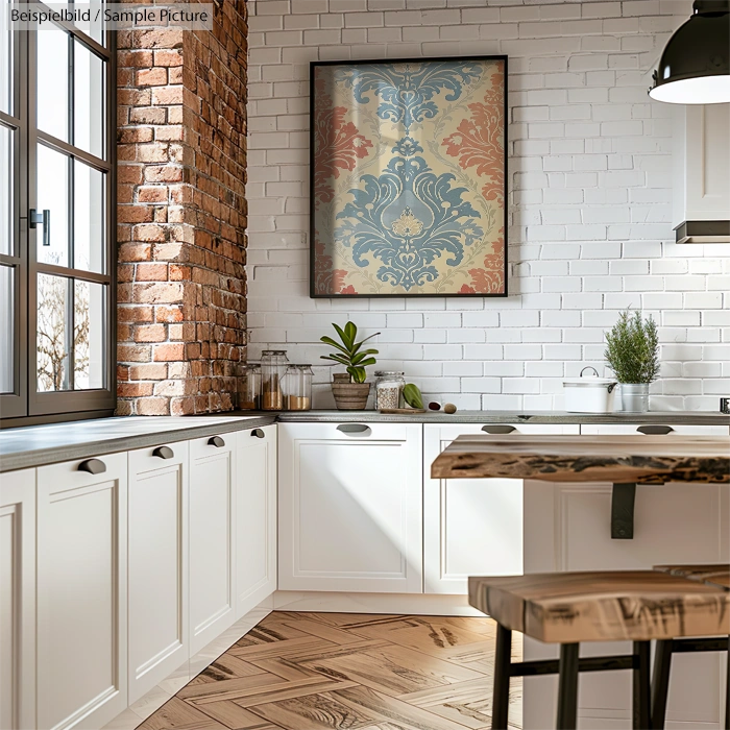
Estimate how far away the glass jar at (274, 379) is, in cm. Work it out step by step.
Opposite edges: (274, 350), (274, 410)
True span ≈ 28.1 cm
Span in the image = 410 - 350 = 60 px
Focal length ≈ 910 px
Distance = focal length · true span / span in the image = 910 · 28.1 / 60 = 426.2 cm
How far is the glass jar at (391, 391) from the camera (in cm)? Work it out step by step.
Opposite edges: (389, 371), (389, 409)
True span ≈ 17.5 cm
Span in the image = 409 - 371 = 38 px
Distance = focal length · true span / span in the image = 910 · 17.5 / 38 = 419.1 cm
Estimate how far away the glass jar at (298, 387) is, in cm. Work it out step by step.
Opposite edges: (299, 364), (296, 411)
True span ≈ 21.5 cm
Span in the image = √((299 - 296)² + (411 - 364)²) = 47 px
Distance = focal length · true span / span in the image = 910 · 21.5 / 47 = 416.3 cm
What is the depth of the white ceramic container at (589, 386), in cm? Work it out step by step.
Opposite edges: (562, 384), (617, 384)
True span ≈ 23.9 cm
Span in the image = 617 - 562 = 55 px
Distance = focal length · true span / span in the image = 910 · 23.9 / 55 = 395.4 cm
